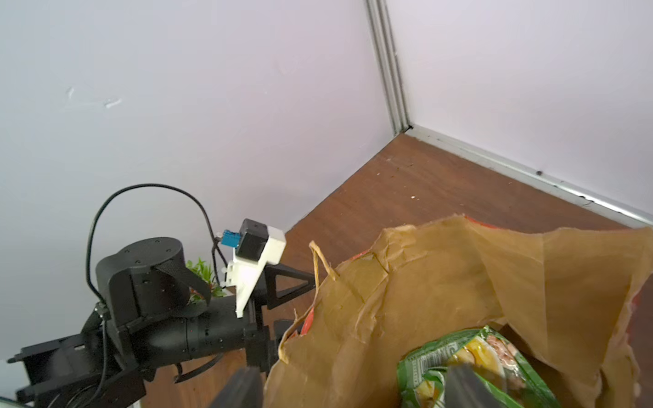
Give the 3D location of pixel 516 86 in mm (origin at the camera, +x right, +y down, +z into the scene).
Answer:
(307, -176, 481)

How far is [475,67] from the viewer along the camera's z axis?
520 mm

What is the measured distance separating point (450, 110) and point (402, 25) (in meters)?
0.188

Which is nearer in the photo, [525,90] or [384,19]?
[525,90]

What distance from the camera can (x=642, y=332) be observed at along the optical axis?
34.6cm

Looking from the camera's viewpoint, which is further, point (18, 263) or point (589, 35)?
point (18, 263)

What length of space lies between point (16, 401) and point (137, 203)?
36.4cm

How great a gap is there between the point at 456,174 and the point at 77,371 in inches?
24.11

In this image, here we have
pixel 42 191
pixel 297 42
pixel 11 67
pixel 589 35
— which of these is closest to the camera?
pixel 589 35

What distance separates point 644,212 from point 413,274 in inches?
16.65

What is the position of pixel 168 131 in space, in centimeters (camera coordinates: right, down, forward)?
(-26.5, -11.4, 53.4)

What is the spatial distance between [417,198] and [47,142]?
60.6 cm

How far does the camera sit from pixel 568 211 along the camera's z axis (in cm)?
47.1

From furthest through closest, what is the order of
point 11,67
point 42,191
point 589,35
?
point 42,191 > point 11,67 > point 589,35

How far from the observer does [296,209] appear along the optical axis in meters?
0.734

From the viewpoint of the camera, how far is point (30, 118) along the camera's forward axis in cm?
44.1

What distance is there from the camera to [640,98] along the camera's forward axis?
1.170ft

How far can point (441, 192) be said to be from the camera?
594 mm

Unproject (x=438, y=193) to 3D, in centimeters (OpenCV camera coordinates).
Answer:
(22.1, -1.9, 59.6)

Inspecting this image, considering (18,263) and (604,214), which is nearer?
(604,214)

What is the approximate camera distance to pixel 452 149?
2.169 ft

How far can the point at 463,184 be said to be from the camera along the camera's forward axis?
586mm

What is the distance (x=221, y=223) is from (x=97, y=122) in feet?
0.863
